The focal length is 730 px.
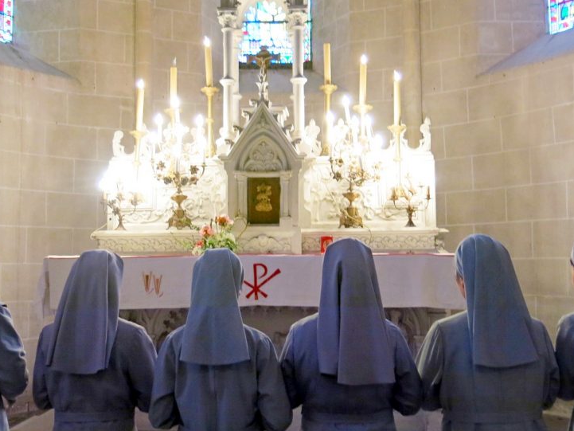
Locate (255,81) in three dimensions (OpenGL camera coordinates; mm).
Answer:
(-424, 1820, -9929)

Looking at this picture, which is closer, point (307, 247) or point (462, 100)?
point (307, 247)

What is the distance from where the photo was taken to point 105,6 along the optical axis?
927 cm

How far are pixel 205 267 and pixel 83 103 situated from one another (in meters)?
6.61

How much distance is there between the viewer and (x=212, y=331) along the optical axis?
295cm

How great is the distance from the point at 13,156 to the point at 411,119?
4.82 metres

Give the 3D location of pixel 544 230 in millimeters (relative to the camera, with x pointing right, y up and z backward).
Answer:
(2876, -167, -8298)

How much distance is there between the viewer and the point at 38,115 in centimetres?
862

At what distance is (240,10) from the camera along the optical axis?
7567 mm

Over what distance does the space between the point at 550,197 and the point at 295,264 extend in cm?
370

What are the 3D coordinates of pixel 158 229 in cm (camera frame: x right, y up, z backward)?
(-125, -14, -709)

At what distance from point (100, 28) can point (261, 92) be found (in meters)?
3.40

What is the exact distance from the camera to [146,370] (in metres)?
3.25

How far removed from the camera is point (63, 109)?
887 cm

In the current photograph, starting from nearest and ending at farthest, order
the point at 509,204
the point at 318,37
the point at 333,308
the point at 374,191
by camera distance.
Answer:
the point at 333,308 < the point at 374,191 < the point at 509,204 < the point at 318,37

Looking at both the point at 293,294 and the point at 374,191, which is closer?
the point at 293,294

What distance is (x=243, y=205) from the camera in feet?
22.4

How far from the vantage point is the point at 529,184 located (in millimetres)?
8472

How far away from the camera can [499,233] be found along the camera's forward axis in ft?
28.6

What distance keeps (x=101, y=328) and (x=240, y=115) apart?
5.23m

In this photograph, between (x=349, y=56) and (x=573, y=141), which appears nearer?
(x=573, y=141)

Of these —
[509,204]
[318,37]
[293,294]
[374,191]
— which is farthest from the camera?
[318,37]

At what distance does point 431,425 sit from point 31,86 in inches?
231
